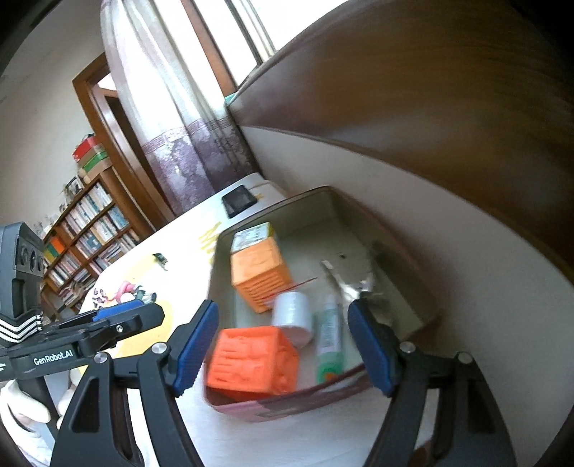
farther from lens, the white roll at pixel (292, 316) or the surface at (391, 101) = The white roll at pixel (292, 316)
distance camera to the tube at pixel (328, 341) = 0.170 m
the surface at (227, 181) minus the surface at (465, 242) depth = 0.896 m
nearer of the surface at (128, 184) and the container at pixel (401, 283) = The container at pixel (401, 283)
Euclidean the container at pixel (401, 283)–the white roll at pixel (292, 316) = 0.103 m
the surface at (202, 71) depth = 0.723 m
